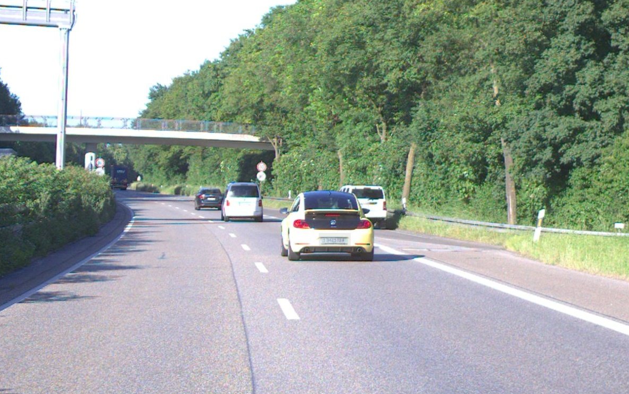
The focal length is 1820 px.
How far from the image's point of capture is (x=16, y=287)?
27.3 metres

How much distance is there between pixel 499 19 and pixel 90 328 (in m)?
43.7

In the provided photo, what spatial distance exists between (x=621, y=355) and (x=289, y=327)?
421cm

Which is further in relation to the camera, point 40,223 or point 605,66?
point 605,66

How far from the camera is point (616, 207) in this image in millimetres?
59775

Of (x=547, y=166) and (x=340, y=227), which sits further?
(x=547, y=166)

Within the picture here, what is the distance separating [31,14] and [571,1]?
855 inches

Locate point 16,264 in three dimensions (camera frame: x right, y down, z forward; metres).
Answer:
(-4.93, 1.11, 30.22)

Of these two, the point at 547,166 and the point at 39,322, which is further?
the point at 547,166

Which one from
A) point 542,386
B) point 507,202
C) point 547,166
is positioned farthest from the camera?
point 507,202

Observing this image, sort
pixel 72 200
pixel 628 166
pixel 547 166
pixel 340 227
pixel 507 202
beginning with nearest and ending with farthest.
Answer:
pixel 340 227
pixel 72 200
pixel 628 166
pixel 547 166
pixel 507 202

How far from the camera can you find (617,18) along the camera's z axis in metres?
60.3

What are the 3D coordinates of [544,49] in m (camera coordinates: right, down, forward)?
(7.81, -4.97, 61.98)

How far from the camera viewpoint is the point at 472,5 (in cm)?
7202

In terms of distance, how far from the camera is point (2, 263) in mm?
28687

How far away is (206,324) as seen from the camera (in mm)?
20253

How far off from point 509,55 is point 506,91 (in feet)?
38.5

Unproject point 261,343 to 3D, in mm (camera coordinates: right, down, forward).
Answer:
(-527, 1439, 18025)

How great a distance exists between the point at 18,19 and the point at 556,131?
21.9m

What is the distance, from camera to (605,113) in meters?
61.5

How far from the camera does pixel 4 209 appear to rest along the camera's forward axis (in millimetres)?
30929

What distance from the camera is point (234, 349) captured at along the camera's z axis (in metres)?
17.3

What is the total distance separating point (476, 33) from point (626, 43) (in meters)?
14.1
